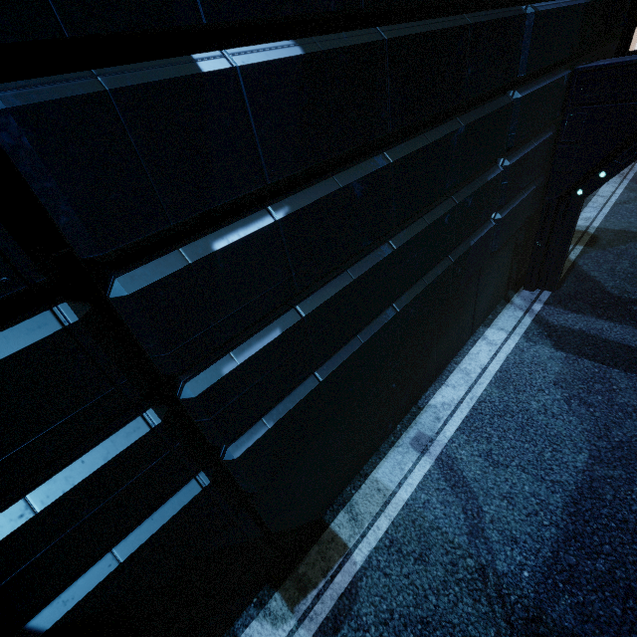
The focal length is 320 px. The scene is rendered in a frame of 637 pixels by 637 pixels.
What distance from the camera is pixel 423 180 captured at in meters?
3.69

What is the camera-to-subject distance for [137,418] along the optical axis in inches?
89.7

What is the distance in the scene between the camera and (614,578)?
13.3 feet

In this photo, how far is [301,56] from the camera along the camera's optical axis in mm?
2158

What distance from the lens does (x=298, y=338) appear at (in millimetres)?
3068

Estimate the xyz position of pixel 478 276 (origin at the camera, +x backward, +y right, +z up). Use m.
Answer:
(-6.67, 3.34, 0.89)

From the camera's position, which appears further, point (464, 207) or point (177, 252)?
point (464, 207)

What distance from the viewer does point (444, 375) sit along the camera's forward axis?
7059mm

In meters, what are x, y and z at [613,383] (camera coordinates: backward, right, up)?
(-6.16, 5.71, -1.26)

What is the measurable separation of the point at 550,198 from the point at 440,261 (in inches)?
179

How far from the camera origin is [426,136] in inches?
139

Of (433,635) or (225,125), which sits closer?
(225,125)

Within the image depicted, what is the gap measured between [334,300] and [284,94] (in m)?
1.78

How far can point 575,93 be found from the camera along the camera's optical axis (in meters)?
6.14

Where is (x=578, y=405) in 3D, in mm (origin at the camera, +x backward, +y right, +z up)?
(-5945, 4858, -1626)

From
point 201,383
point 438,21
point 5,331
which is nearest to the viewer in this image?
point 5,331

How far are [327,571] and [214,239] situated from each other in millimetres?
4994

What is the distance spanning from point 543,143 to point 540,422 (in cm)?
532

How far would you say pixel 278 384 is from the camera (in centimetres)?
308

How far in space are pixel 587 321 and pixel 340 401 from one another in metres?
7.07

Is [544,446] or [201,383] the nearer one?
[201,383]

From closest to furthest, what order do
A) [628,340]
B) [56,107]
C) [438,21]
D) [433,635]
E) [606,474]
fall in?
[56,107], [438,21], [433,635], [606,474], [628,340]

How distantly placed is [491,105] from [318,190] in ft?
11.1
